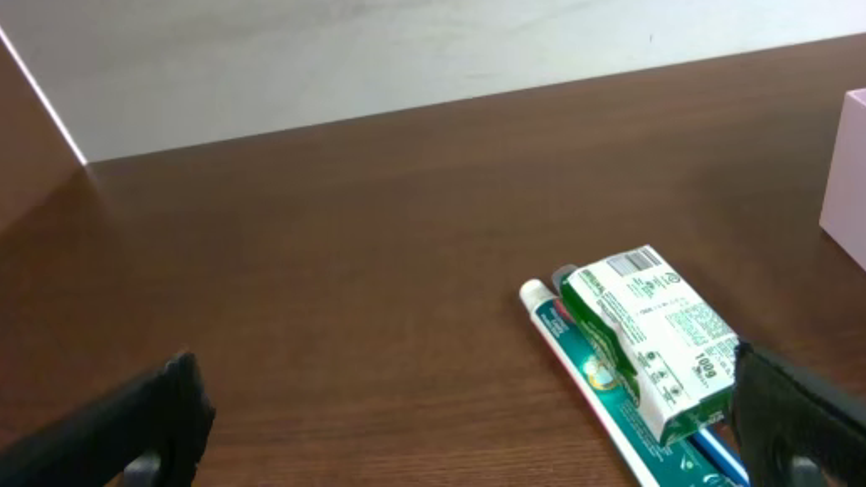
### Does a 1 inch opening suffice to grasp the toothpaste box across its width?
no

### How far is the toothpaste box from me, looking through this camera?
9.5 inches

### Next: overall length of the toothpaste box.
3.5 inches

